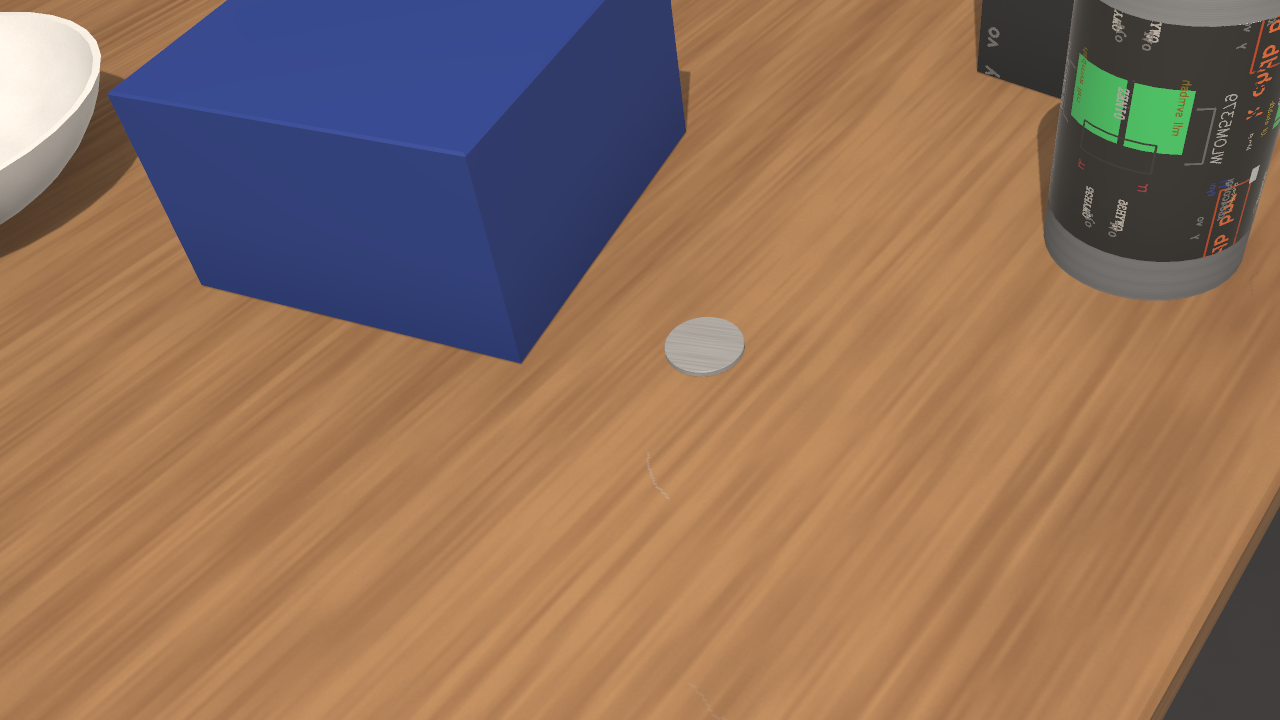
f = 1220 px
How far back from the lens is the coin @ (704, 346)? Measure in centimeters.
roughly 36.8cm
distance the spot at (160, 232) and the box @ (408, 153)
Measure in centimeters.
roughly 16.7cm
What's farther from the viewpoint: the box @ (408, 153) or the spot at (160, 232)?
the spot at (160, 232)
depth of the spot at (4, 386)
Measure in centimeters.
roughly 39.9cm
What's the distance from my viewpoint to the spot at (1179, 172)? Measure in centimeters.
roughly 32.9cm
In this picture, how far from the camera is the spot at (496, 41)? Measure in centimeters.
roughly 36.2cm
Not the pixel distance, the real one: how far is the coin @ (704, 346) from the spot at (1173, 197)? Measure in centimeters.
roughly 13.8cm
